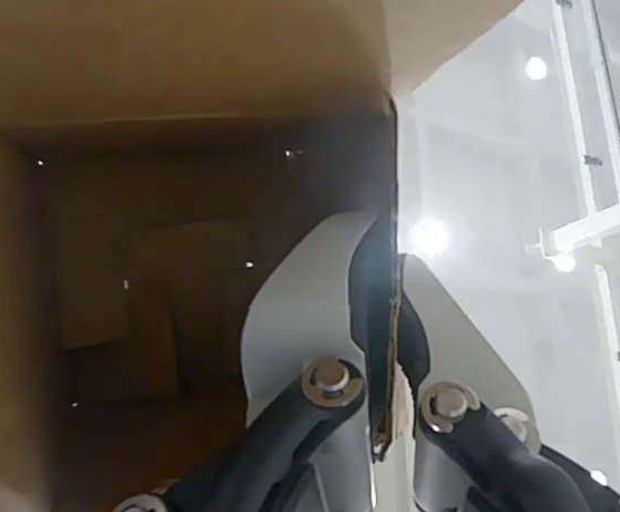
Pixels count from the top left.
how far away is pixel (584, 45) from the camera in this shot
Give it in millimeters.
4740

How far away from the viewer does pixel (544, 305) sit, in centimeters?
437.9

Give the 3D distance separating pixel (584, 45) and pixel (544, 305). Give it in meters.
2.532

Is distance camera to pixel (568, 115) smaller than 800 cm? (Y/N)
Y.

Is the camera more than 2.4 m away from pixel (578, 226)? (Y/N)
Y.

